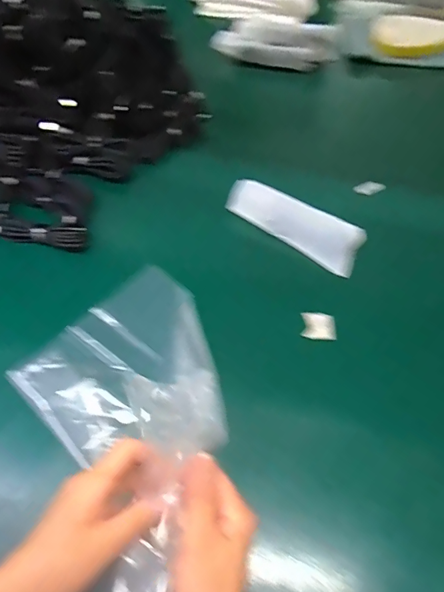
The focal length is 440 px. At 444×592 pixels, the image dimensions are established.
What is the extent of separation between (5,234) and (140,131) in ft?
0.75

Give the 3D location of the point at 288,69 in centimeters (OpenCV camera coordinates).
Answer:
(10.4, -35.6, 69.7)

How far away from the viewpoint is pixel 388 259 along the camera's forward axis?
622 millimetres

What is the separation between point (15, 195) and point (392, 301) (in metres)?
0.51

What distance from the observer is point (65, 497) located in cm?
30.1

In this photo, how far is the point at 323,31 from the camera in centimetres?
67.9

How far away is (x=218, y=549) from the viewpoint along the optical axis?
286 mm

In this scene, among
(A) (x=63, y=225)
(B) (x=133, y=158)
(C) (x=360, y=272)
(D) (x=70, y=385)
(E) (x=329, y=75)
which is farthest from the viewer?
(E) (x=329, y=75)

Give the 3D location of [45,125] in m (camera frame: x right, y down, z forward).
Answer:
(-0.215, -0.207, 0.540)

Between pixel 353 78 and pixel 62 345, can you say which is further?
pixel 353 78

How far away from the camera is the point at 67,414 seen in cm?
41.6

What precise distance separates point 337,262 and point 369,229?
152 millimetres

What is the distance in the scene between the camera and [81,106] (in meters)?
0.56

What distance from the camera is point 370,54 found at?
27.48 inches

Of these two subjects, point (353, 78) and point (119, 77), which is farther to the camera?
point (353, 78)

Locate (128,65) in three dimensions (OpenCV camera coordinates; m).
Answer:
(-0.125, -0.308, 0.594)

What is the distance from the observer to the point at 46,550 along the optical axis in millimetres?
283

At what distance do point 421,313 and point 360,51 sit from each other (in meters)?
0.43

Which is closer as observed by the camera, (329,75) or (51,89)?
(51,89)

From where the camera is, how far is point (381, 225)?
63.4 cm

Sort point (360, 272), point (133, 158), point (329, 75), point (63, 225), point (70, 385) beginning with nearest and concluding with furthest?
point (70, 385)
point (63, 225)
point (133, 158)
point (360, 272)
point (329, 75)

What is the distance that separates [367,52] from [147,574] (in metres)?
0.75

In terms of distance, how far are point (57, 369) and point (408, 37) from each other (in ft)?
2.28
